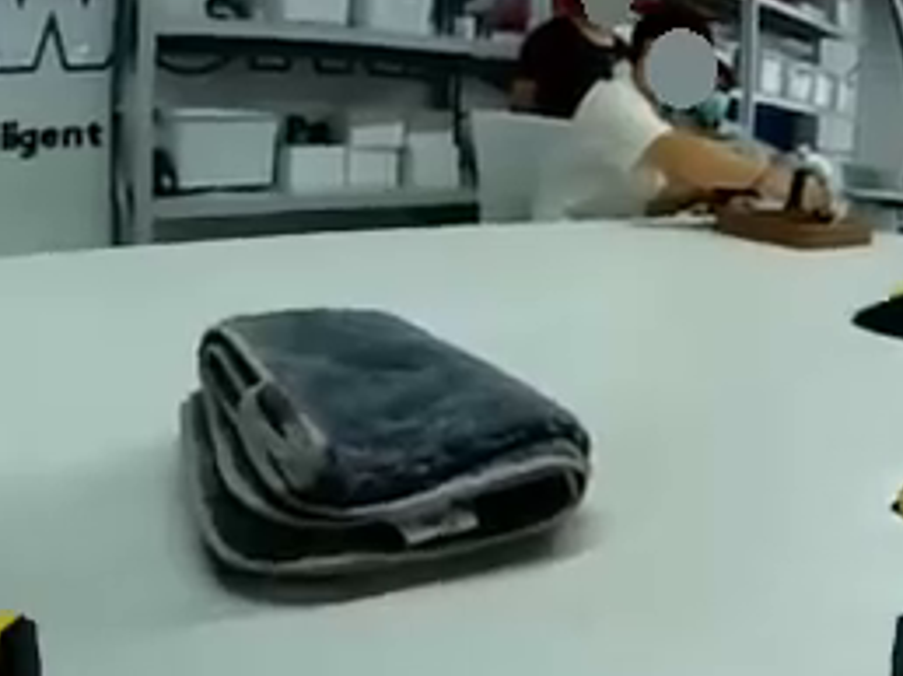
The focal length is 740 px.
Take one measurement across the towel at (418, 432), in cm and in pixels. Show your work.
Physical size ≈ 18.8 cm
Endpoints: (190, 458), (572, 415)
Size in pixels = sqrt((572 - 190)^2 + (458 - 415)^2) = 384 px
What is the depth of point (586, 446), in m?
0.35
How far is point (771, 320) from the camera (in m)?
0.80
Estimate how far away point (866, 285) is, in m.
1.06
